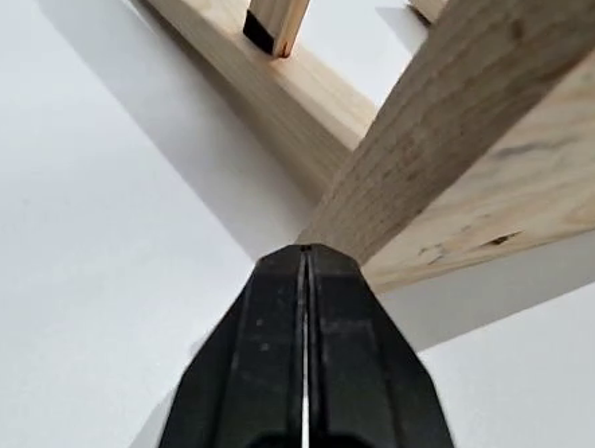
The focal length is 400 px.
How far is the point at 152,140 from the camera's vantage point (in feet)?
0.573

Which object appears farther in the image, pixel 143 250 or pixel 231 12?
pixel 231 12

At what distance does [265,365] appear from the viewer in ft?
0.197

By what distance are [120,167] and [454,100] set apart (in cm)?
12.8

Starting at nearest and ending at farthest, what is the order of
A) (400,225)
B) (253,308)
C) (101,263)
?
1. (253,308)
2. (400,225)
3. (101,263)

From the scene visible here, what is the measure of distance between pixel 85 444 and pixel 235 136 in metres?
0.131

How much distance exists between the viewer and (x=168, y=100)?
19.3 cm

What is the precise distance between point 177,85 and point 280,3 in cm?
6.7

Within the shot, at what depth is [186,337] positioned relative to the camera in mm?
124

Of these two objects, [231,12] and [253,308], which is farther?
[231,12]

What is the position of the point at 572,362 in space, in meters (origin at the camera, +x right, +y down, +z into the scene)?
(0.107, 0.054, 0.153)

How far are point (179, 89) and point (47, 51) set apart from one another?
6.0 cm

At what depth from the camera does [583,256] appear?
195mm

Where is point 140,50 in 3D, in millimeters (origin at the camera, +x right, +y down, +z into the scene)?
(-78, -86, 211)

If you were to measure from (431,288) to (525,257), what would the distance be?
0.059m

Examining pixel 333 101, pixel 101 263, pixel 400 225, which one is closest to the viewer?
pixel 400 225

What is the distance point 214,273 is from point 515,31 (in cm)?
10.8

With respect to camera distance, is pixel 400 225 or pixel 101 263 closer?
pixel 400 225

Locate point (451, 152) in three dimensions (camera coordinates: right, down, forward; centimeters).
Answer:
(3.1, -1.4, 8.1)

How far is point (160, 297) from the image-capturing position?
130 mm

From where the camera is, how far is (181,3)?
20.3 centimetres

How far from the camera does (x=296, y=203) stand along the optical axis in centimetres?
17.0

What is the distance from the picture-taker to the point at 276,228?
16.0 centimetres
